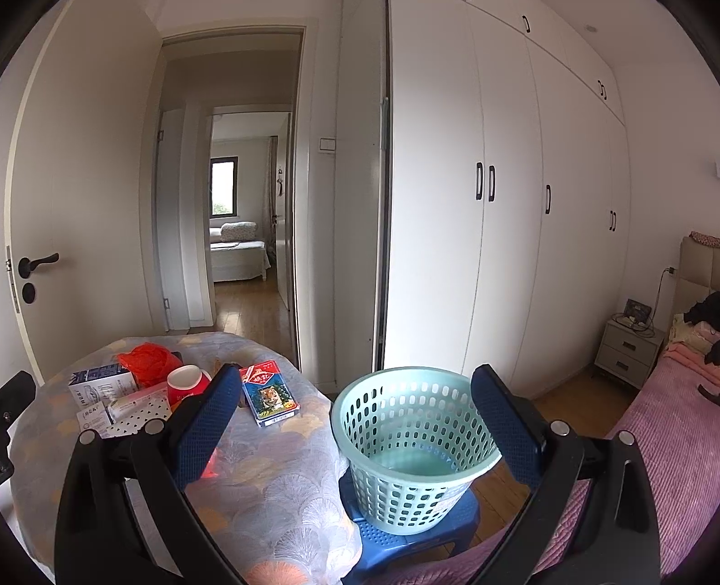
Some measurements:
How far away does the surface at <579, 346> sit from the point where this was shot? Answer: approx. 133.0 cm
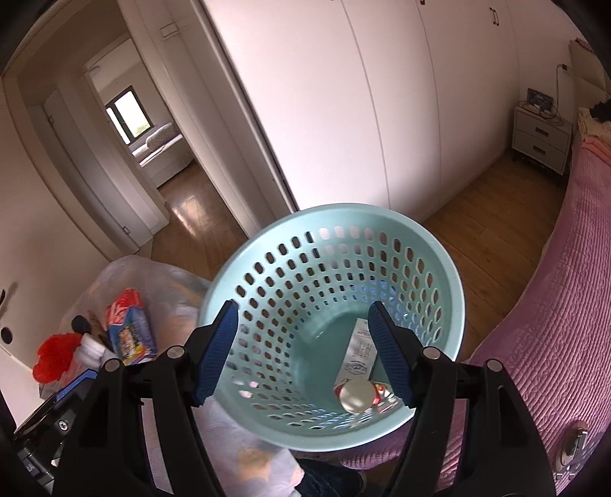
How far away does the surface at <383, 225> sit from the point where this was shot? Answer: approx. 26.2 cm
